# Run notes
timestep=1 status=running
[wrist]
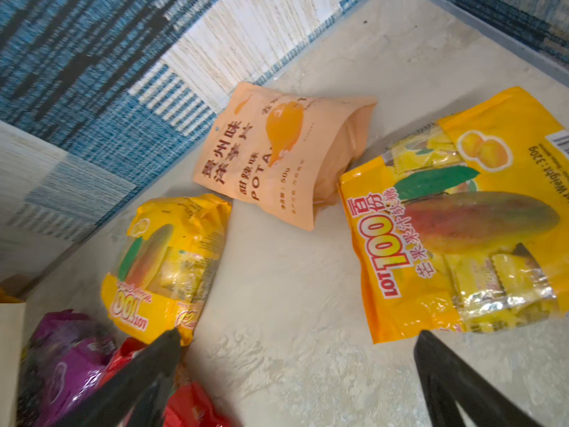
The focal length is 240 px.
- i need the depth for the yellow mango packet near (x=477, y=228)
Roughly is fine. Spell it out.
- sixteen centimetres
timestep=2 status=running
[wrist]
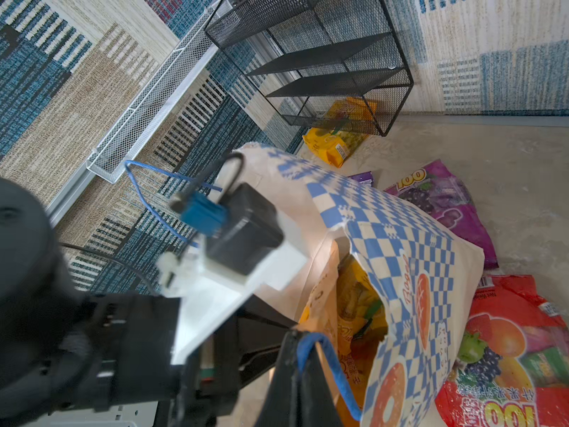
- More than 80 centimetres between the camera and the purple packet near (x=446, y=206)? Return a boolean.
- false
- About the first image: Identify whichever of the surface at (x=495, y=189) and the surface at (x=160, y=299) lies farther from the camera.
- the surface at (x=160, y=299)
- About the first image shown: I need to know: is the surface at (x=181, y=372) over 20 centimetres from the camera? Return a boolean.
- true
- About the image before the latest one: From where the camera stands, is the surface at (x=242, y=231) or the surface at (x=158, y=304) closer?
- the surface at (x=158, y=304)
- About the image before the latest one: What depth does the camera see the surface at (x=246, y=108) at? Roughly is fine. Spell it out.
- thirty-six centimetres
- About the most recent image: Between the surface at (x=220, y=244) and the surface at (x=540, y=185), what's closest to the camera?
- the surface at (x=220, y=244)
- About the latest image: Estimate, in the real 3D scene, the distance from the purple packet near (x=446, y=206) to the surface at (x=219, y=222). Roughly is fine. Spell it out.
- thirty-six centimetres
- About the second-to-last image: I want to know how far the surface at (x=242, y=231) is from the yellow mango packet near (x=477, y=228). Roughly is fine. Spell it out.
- twenty-five centimetres
